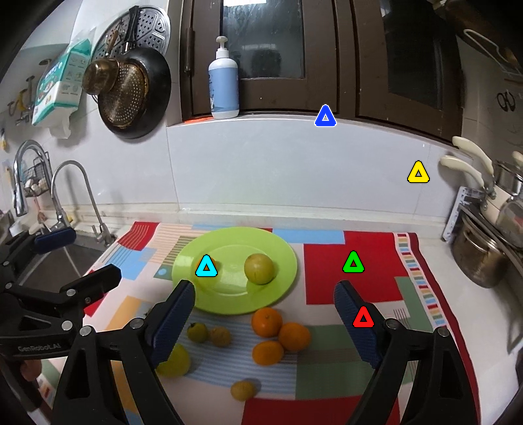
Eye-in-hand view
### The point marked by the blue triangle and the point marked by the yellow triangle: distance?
I get 24.7 centimeters.

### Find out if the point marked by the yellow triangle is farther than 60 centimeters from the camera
no

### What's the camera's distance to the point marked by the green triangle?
The depth is 35.4 centimeters.

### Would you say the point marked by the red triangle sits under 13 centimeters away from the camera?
yes

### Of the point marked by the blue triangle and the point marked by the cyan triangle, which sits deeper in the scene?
The point marked by the blue triangle.

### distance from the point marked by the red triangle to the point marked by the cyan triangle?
Estimated: 28.5 centimeters.

